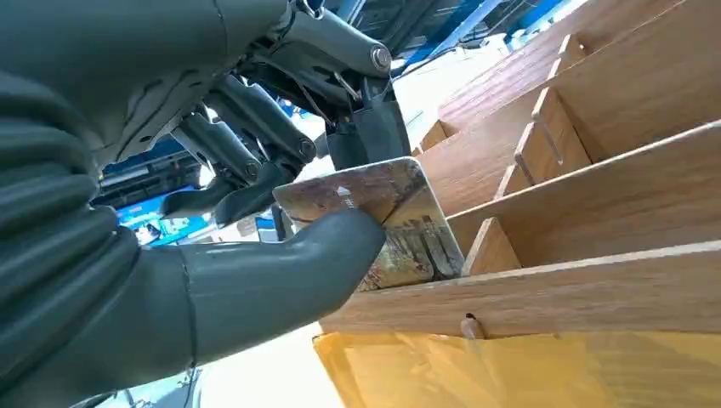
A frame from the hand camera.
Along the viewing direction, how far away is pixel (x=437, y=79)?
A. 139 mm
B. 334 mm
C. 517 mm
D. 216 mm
C.

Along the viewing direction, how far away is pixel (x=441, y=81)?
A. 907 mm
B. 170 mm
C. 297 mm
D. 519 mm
D.

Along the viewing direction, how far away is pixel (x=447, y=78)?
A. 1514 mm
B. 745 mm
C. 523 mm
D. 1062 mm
C.

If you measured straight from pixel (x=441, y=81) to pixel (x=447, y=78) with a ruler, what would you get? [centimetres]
1.1 cm

